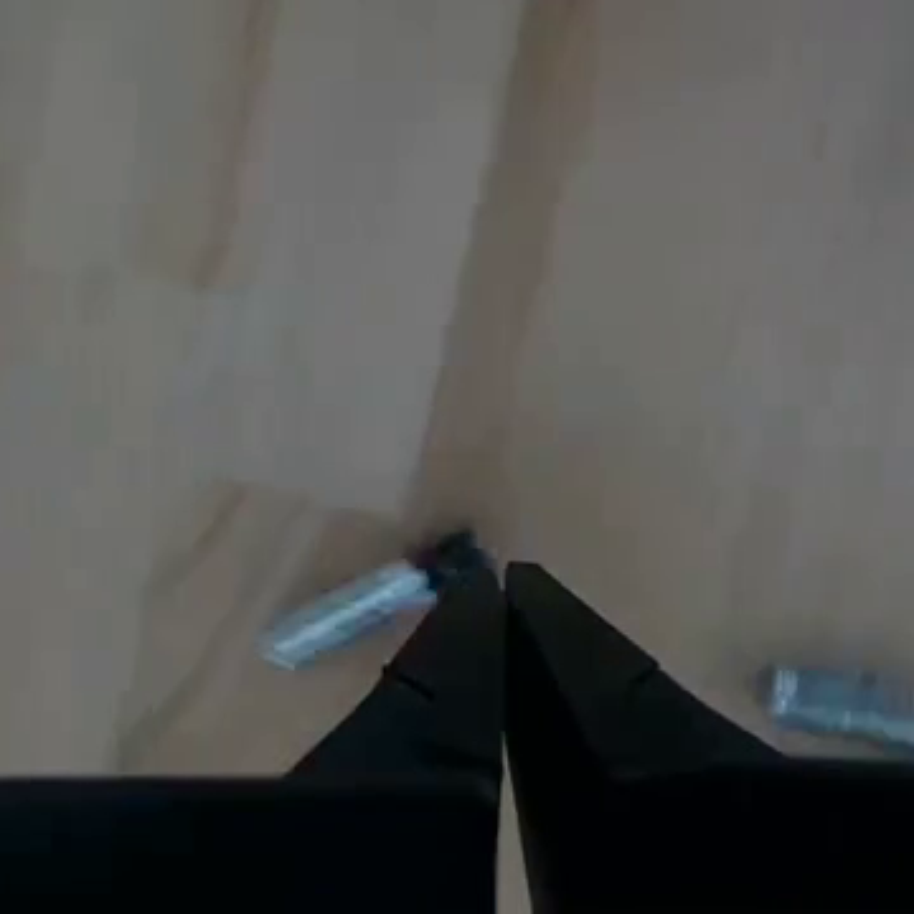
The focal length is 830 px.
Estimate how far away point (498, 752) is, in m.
0.06
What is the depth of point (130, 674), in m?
0.16
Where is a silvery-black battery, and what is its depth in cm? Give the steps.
Location: (399, 587)
Edge pixels: (262, 653), (480, 551)
Size in pixels = √((480 - 262)² + (653 - 551)²) = 241 px
True size ≈ 4.6 cm
Distance from the camera = focal length · true size / size in pixels = 830 · 4.6 / 241 = 15.8 cm
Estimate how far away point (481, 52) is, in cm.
15.1
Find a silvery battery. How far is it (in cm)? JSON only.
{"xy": [828, 702], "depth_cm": 13.6}
